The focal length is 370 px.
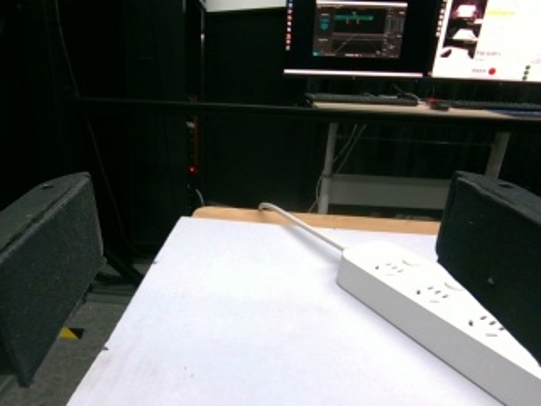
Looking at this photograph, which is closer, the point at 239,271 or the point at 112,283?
the point at 239,271

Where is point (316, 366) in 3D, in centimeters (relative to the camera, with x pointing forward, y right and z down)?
(25.1, 3.1, 11.1)

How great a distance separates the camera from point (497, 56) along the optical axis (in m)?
1.632

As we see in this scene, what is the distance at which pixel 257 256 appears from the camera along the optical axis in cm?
39.4

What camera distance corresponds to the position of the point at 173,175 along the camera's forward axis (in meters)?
1.526

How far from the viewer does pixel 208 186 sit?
2247 millimetres

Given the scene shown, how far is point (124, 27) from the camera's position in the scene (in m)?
1.184

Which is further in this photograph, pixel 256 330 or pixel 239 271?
pixel 239 271

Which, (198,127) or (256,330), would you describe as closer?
(256,330)

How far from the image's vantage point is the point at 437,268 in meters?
0.337

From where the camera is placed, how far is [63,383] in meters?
1.002

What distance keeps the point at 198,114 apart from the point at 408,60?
106.0 cm

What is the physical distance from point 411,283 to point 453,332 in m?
0.053

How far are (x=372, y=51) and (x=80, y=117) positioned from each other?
1249 mm

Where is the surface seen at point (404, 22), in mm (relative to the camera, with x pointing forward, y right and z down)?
(1621, 575, -777)

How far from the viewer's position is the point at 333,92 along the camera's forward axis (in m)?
1.831

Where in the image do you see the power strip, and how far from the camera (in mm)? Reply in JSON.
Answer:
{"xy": [425, 305], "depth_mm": 279}

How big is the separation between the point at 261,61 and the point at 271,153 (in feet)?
1.612
